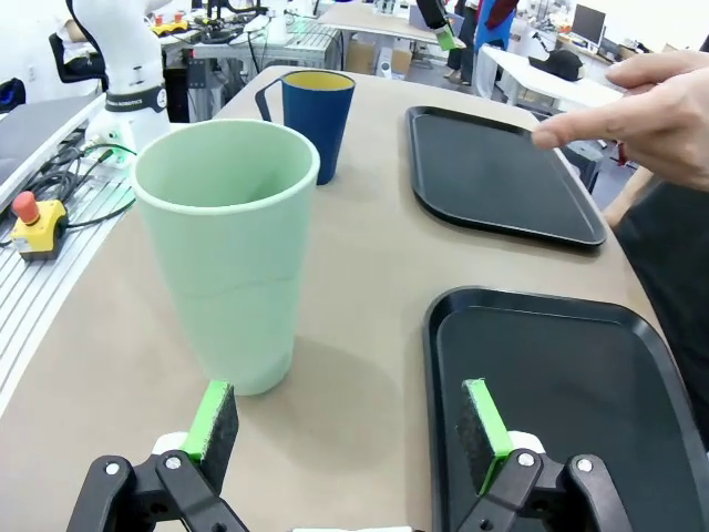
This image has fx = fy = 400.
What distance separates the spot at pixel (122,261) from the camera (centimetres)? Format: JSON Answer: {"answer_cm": 32.9}
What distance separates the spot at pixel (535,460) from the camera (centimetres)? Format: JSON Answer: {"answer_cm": 8.6}
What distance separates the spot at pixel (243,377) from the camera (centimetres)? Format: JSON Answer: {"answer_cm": 23.7}
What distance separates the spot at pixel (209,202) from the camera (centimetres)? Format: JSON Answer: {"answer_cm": 22.0}
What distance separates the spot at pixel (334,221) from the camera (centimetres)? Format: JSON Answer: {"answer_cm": 40.5}
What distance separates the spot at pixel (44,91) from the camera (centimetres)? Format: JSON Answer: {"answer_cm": 208.3}
